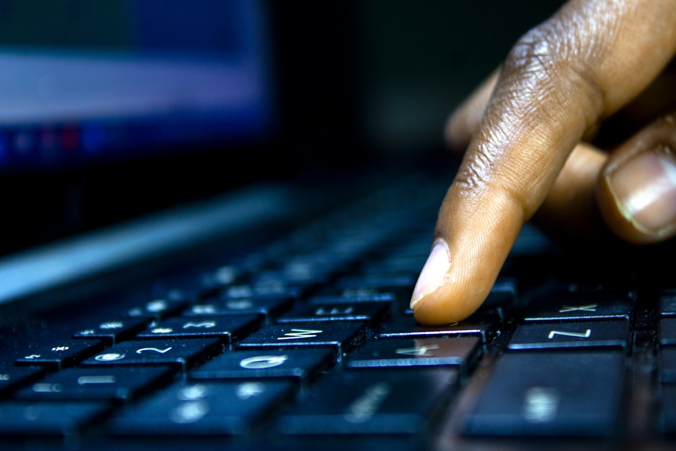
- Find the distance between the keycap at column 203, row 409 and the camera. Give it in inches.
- About 5.2 inches
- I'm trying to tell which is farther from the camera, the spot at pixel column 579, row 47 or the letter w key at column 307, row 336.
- The spot at pixel column 579, row 47
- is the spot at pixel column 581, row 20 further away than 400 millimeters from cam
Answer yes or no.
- No
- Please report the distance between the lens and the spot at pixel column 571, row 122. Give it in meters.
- About 0.190 meters
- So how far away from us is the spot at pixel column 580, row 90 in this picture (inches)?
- About 7.6 inches
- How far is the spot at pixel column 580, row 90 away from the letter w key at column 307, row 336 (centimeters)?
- About 6.4 centimeters
